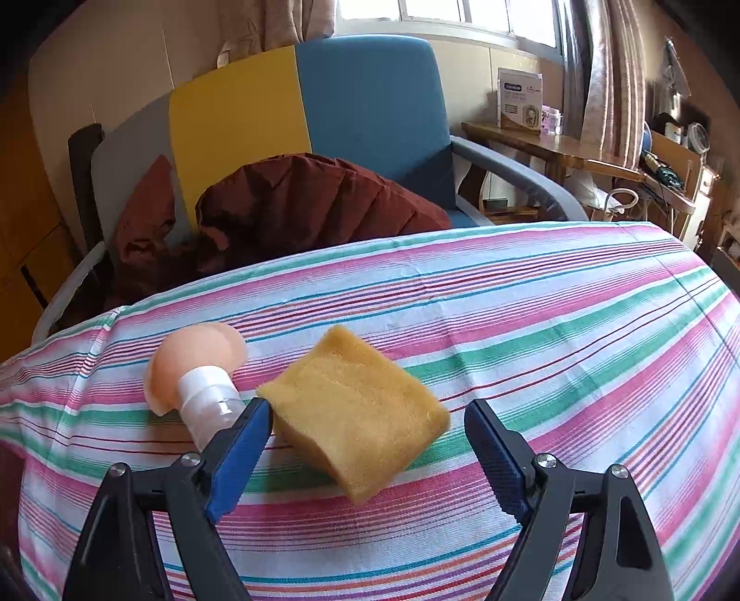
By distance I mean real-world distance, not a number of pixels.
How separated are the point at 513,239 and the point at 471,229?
0.04 meters

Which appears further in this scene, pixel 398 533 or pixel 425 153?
pixel 425 153

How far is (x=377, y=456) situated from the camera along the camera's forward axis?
10.0cm

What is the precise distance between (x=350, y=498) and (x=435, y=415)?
0.164ft

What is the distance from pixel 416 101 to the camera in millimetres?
570

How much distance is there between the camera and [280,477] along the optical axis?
0.12m

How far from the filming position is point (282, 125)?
560mm

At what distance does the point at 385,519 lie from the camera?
103mm

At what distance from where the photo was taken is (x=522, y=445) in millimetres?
76

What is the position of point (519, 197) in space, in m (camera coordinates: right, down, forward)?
(0.741, -0.618, 1.150)

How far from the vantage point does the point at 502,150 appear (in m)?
0.79

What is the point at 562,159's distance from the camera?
483 millimetres

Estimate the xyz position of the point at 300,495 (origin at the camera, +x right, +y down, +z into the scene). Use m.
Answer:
(-0.032, 0.081, 0.114)

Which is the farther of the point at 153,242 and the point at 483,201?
the point at 483,201

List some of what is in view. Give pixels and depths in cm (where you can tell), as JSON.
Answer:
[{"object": "peach-capped clear plastic bottle", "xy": [196, 365]}, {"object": "mustard-yellow sponge", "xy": [355, 411], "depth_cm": 11.1}, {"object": "tablecloth", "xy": [509, 314], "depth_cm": 17.7}]

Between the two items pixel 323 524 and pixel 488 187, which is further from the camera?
pixel 488 187

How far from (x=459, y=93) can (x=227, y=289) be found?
1.10 meters

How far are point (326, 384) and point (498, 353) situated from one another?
10.4 cm
